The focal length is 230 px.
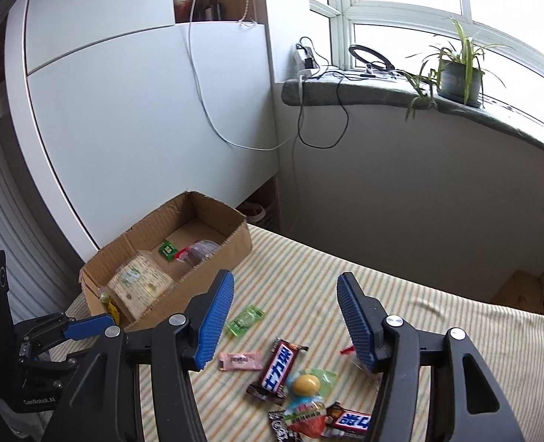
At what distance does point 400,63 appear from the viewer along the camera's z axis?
0.877m

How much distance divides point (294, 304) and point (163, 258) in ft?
0.775

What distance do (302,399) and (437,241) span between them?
0.637 meters

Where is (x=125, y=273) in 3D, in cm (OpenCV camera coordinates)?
(-22.3, 7.9, 28.9)

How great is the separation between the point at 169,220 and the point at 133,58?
321 mm

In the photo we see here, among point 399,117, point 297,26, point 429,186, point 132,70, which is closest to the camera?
point 132,70

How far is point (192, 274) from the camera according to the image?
0.854 ft

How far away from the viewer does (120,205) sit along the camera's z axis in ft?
1.223

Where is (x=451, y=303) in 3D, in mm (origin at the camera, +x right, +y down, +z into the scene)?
(244, 116, 227)

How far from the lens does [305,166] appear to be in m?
0.726

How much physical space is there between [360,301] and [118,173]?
0.436 metres

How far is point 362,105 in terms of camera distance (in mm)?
513

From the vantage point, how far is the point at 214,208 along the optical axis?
381 mm

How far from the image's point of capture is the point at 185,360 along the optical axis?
6.3 centimetres

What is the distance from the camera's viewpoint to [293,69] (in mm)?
663

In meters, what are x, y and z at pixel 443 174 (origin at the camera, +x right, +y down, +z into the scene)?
(0.450, -0.121, 0.471)

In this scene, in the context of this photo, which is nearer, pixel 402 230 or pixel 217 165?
pixel 217 165

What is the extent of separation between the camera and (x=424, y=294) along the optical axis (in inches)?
9.91

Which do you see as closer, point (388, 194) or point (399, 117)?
point (399, 117)

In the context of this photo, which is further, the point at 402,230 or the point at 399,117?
the point at 402,230

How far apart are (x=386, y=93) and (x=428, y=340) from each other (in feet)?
1.905

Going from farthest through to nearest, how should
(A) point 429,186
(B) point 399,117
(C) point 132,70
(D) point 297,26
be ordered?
1. (D) point 297,26
2. (A) point 429,186
3. (B) point 399,117
4. (C) point 132,70

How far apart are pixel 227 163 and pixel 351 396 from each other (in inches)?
22.54
